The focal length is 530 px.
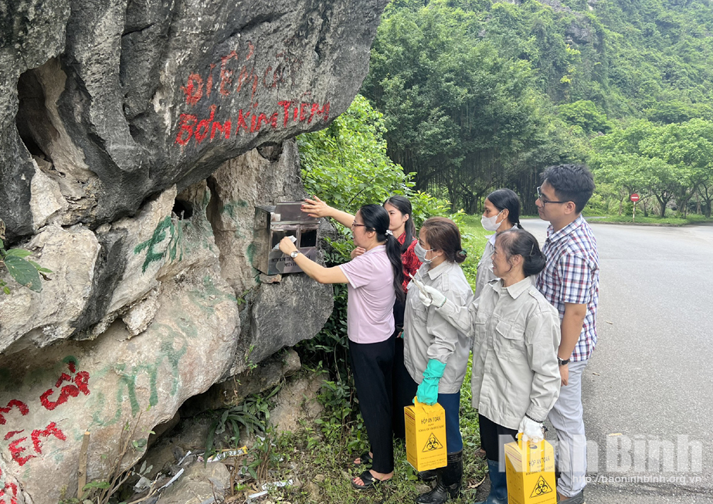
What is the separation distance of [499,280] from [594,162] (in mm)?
31885

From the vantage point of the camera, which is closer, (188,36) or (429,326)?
(188,36)

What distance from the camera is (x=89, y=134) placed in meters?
2.47

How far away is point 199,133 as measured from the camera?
2.89m

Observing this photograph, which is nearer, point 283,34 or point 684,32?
point 283,34

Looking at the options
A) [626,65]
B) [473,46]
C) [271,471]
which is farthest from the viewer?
[626,65]

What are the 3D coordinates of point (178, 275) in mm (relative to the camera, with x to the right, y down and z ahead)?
(-1209, 163, 3561)

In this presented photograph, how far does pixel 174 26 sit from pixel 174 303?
1739mm

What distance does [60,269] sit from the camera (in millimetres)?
2447

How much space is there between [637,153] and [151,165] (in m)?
33.8

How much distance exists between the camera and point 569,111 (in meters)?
43.4

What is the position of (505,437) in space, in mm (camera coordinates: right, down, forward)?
(913, 1136, 3196)

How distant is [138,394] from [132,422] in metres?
0.16

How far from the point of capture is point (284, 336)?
3.98m

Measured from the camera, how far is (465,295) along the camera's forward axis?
3.31m

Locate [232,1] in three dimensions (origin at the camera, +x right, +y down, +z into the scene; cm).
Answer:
(-63, -127, 269)

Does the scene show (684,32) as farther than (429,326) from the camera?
Yes

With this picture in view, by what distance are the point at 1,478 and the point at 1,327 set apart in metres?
0.95

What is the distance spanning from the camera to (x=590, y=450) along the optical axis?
13.8 feet

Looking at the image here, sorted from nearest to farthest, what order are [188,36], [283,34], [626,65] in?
1. [188,36]
2. [283,34]
3. [626,65]

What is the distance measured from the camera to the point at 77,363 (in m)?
2.99

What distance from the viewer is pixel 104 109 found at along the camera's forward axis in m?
2.45

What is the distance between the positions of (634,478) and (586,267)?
1.86 metres
